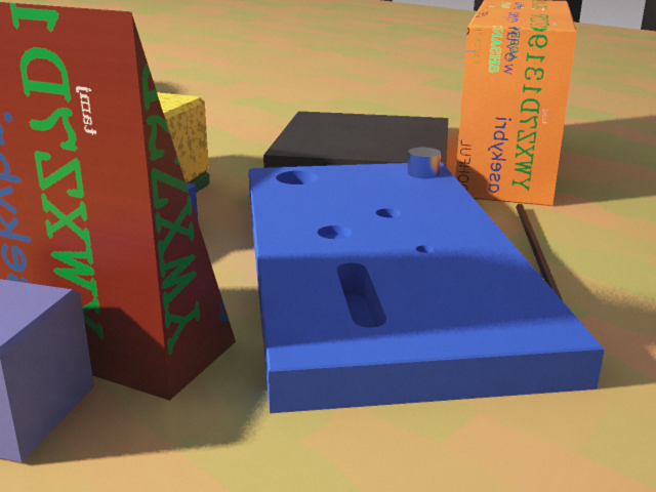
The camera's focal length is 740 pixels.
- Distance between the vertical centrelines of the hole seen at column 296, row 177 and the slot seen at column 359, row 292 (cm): 10.2
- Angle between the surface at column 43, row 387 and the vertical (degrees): 0
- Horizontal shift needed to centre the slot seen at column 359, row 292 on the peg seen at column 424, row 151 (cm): 11.0
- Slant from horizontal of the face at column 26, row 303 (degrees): 0
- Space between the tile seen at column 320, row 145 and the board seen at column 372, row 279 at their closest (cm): 1.2
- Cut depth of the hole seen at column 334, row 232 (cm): 0.3
